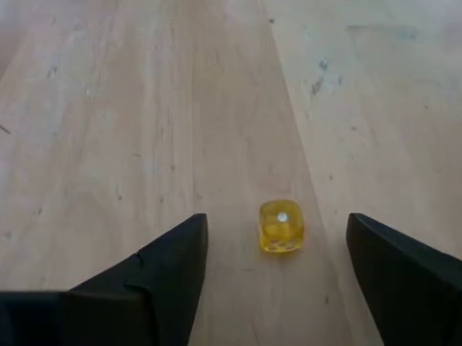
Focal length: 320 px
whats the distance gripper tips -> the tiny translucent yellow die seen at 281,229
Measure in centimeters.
0.6 centimeters
